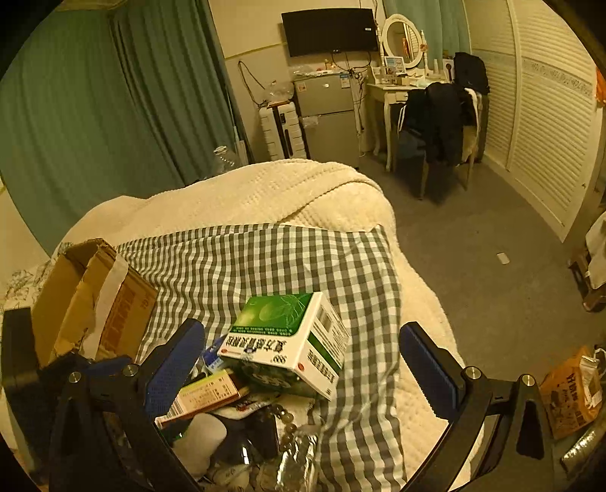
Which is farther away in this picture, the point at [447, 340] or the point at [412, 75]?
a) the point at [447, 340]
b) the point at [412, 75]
b
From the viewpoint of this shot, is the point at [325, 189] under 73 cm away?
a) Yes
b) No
a
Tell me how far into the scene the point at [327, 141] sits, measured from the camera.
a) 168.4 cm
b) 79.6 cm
a
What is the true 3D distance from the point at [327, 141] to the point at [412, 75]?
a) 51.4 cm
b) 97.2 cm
b
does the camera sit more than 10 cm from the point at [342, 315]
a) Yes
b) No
a
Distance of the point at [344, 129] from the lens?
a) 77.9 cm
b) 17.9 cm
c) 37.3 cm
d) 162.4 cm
d
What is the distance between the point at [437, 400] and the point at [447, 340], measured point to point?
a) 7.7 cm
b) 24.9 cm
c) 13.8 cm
b
